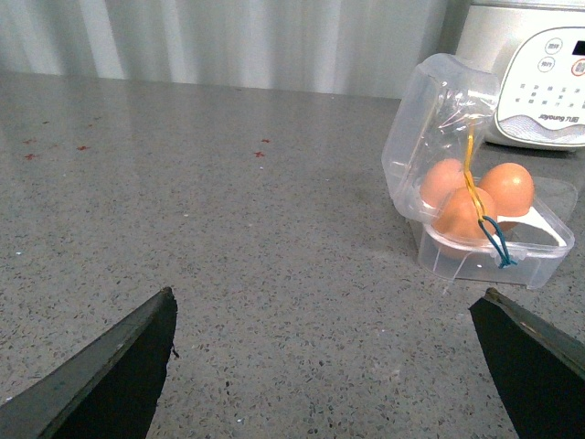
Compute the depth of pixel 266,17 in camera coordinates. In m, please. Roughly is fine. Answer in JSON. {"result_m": 0.67}
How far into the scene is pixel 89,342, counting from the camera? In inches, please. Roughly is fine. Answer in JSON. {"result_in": 8}
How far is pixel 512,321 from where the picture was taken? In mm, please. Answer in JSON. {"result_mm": 84}
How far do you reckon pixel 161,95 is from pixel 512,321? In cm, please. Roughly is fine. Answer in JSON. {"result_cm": 69}
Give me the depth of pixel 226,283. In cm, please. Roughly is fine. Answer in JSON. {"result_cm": 25}
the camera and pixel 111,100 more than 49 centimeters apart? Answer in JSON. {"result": true}
